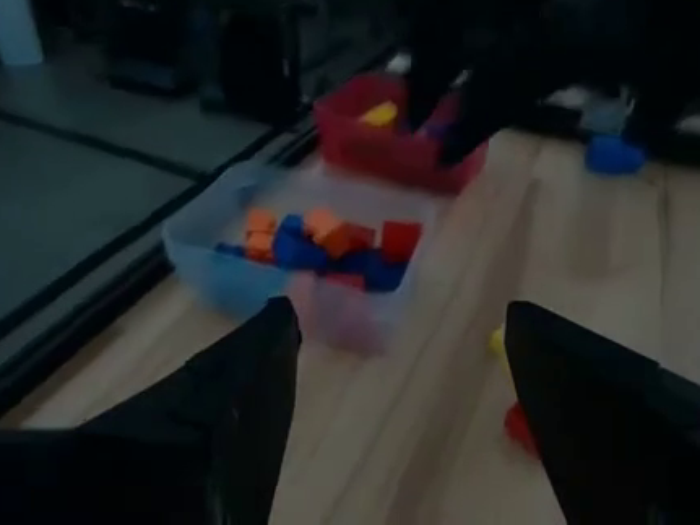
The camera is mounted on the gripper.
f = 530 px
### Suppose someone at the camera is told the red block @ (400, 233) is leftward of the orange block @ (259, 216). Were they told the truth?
no

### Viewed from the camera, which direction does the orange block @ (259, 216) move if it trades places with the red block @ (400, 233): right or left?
right

